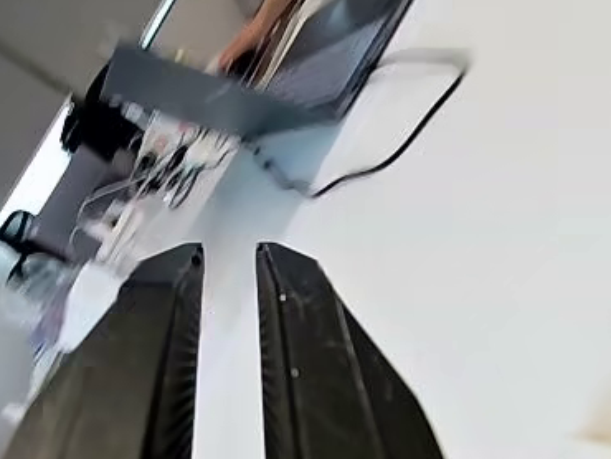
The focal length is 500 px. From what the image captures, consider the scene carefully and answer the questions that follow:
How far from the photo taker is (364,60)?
605mm

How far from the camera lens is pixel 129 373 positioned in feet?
0.19

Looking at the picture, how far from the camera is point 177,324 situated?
67mm

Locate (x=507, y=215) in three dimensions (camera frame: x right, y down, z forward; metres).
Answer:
(0.118, -0.008, 0.311)

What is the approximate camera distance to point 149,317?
0.221 ft

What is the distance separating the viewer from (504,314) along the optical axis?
0.28 metres

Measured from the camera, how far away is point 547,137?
0.32 m

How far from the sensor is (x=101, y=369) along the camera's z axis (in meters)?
0.06

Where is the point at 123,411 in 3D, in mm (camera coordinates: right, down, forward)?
(-21, 21, 55)

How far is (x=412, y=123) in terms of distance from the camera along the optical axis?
0.46m

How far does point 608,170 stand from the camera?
0.899 feet
